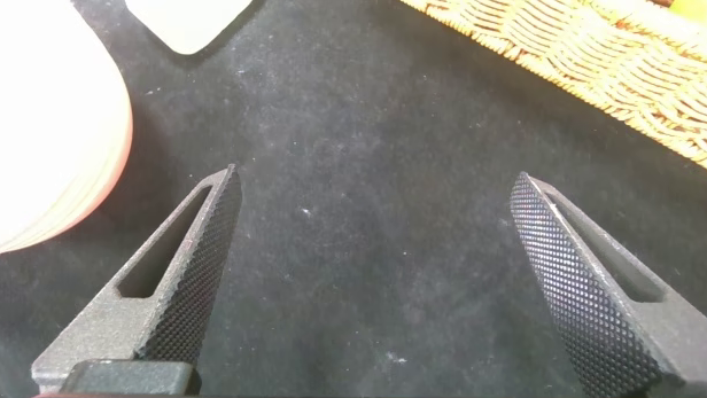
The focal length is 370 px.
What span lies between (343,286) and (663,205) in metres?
0.18

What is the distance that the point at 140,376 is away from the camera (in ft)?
0.20

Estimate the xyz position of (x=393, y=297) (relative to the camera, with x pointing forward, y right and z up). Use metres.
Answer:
(0.203, 0.022, -0.054)

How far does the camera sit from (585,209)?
8.05 inches

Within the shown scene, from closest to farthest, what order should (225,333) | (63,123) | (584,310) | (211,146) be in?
(584,310) < (63,123) < (225,333) < (211,146)

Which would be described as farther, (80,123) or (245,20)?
(245,20)

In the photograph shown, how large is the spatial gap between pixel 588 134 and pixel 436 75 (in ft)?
0.30

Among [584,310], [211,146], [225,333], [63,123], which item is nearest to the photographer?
[584,310]

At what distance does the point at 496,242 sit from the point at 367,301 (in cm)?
7.7

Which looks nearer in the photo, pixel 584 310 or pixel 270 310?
pixel 584 310

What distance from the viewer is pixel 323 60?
23.5 cm

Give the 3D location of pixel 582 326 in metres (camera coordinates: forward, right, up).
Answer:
(0.089, 0.055, -0.030)

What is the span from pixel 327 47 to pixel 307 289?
0.15 metres

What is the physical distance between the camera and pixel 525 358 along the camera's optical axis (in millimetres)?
192

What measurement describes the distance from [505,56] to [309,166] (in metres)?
0.14

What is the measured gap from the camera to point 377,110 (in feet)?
0.74

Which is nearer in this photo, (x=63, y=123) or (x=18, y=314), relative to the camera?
(x=63, y=123)

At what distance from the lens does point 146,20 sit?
24.8 cm

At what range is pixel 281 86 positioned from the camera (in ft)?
0.77

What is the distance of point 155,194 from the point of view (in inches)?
8.94

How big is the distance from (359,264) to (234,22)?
0.18 m

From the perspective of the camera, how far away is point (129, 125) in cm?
21.1

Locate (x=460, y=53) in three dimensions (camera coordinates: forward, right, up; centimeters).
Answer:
(22.8, 6.5, 8.9)
